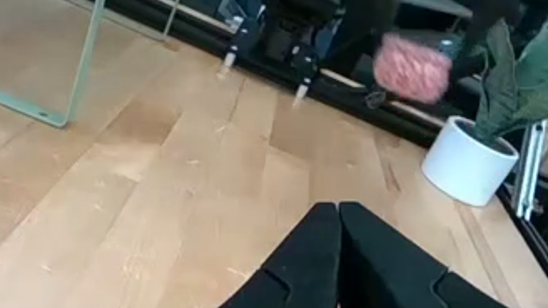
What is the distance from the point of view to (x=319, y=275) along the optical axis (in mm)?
73

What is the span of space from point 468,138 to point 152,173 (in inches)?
14.97

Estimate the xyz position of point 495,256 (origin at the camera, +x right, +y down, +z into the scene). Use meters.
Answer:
(0.230, 0.106, 0.560)

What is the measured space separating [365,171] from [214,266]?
28.8cm

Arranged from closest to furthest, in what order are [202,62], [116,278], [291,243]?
[291,243] < [116,278] < [202,62]

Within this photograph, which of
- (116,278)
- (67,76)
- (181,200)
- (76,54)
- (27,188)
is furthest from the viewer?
(76,54)

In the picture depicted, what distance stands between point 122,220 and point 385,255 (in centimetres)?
30.8

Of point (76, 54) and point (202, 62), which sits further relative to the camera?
point (202, 62)

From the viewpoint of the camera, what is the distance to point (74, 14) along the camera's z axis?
64.7cm

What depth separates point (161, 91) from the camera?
1.849 feet

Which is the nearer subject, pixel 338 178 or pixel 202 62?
pixel 338 178

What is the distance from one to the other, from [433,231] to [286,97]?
0.872 ft

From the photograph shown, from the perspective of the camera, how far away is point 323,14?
0.702 metres

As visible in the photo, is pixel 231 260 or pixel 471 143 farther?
pixel 471 143

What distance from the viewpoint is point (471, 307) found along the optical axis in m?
0.064

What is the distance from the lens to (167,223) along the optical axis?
15.01 inches

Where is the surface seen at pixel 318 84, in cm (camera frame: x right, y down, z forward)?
(6.2, -9.7, 74.9)

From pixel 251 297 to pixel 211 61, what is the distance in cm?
66.5

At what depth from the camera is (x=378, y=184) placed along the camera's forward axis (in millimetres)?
591

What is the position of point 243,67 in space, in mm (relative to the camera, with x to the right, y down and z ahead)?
(-42, -118, 736)

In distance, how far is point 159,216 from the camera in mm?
384

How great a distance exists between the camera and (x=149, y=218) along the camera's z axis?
0.378 metres

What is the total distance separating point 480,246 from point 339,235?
1.721ft
